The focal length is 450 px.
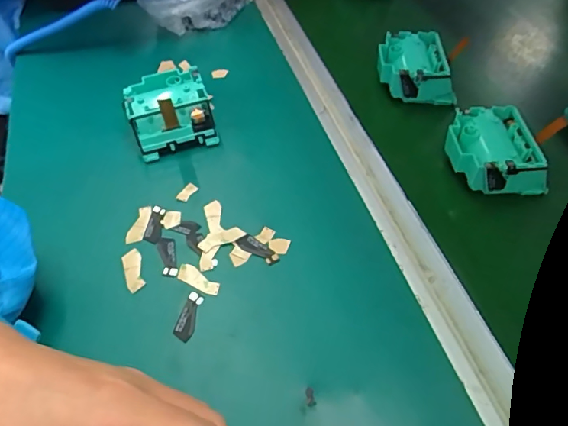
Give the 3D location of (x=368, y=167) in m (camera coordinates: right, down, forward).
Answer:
(0.077, -0.042, 0.408)

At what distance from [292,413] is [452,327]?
0.127 metres

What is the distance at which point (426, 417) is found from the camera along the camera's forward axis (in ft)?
0.899

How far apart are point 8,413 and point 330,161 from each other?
0.308 meters

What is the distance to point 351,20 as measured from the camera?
0.637 meters

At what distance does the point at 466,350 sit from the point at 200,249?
0.207 meters

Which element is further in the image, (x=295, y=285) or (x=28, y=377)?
(x=295, y=285)

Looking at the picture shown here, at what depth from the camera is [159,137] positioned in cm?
40.9

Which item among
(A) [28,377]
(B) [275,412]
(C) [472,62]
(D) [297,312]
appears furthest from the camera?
(C) [472,62]

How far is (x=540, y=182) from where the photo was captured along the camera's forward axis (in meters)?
0.376

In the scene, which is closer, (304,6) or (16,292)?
(16,292)

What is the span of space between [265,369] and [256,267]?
79mm

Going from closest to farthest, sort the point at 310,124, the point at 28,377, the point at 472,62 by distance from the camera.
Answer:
the point at 28,377
the point at 310,124
the point at 472,62

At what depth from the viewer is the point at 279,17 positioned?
0.569m

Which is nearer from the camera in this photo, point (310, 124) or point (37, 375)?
point (37, 375)

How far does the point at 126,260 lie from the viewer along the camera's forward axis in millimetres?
351

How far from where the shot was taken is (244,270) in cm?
34.4

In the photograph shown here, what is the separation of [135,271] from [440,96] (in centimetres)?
33.9

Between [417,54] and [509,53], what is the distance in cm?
20.2

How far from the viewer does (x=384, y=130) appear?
17.76 inches

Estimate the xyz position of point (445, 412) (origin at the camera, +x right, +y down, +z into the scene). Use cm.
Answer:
(10.0, 12.4, 27.6)

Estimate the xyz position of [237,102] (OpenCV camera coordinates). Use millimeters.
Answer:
(-49, -116, 469)

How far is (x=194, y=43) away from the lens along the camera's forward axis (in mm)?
539
